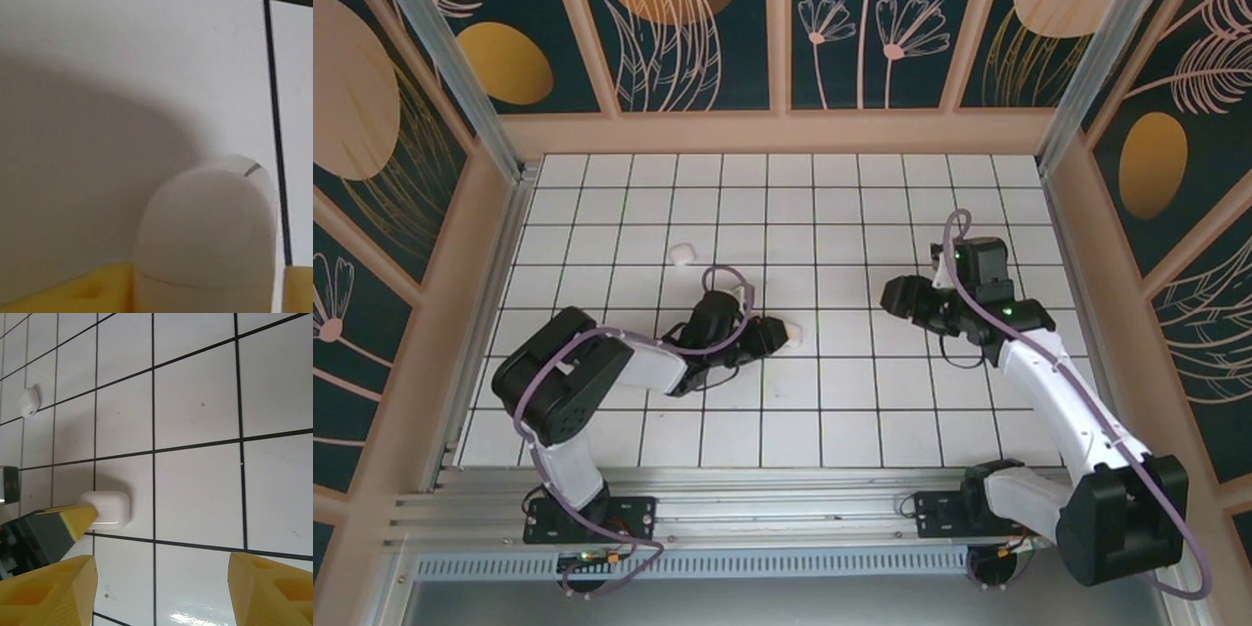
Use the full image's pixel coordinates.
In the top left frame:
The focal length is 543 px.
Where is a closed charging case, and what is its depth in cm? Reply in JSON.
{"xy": [203, 292], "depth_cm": 7.4}
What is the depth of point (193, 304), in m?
0.074
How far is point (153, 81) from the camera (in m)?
0.126
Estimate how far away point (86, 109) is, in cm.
11.1
